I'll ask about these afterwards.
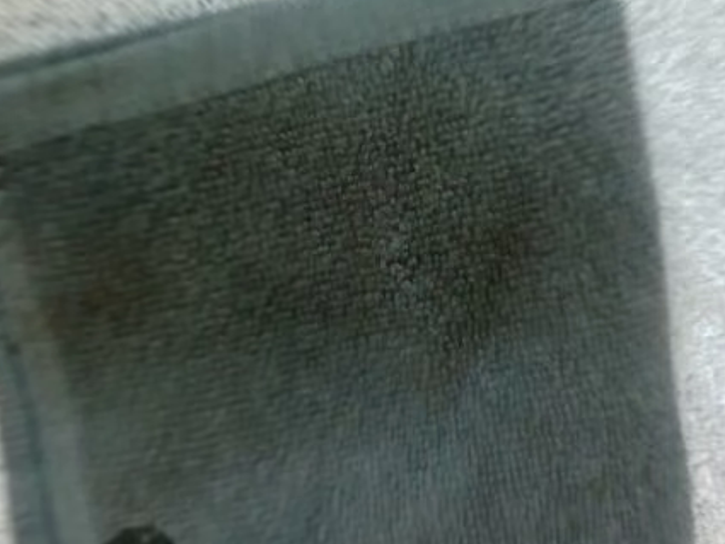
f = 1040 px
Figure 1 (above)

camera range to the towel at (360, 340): 8.8 inches.
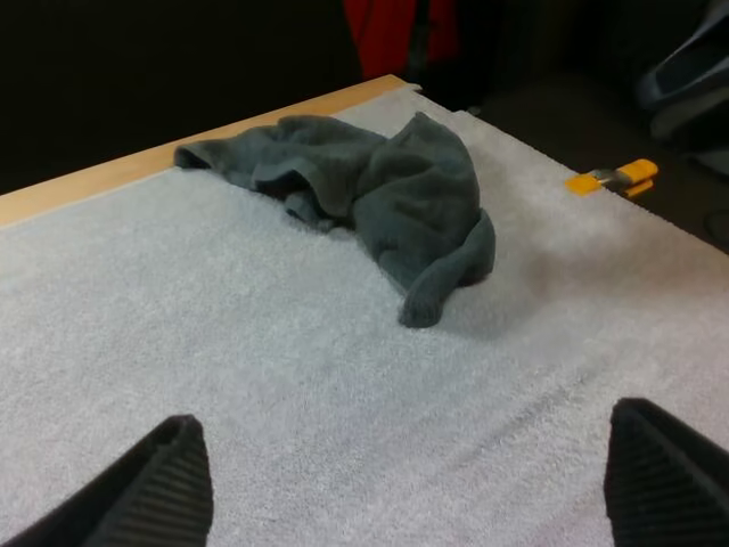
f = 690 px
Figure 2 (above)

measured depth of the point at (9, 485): 17.5 inches.
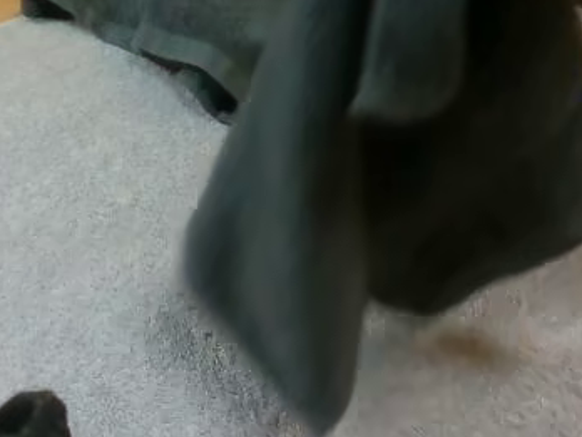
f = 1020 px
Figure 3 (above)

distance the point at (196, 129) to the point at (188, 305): 5.9 inches.
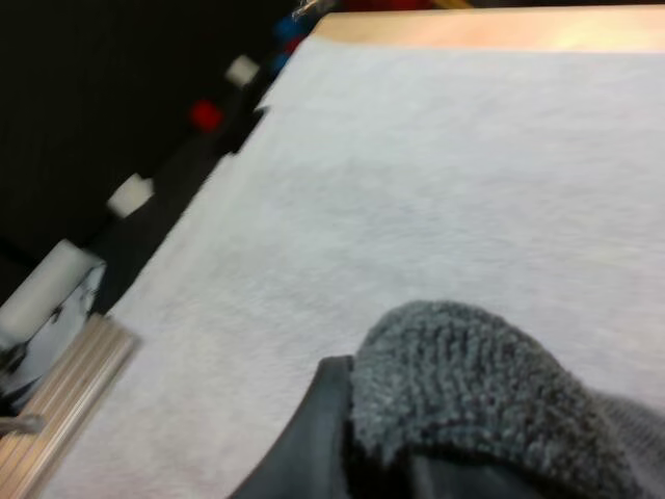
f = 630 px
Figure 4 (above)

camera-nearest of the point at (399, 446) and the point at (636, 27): The point at (399, 446).
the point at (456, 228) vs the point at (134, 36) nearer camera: The point at (456, 228).
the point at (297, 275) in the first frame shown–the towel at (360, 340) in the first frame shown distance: 0.8 inches.
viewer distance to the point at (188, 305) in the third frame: 21.2 inches.
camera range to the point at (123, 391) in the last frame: 23.5 inches.
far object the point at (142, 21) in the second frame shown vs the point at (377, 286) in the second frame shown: The point at (142, 21) in the second frame shown.
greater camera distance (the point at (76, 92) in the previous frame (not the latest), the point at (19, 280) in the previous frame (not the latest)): The point at (76, 92) in the previous frame (not the latest).
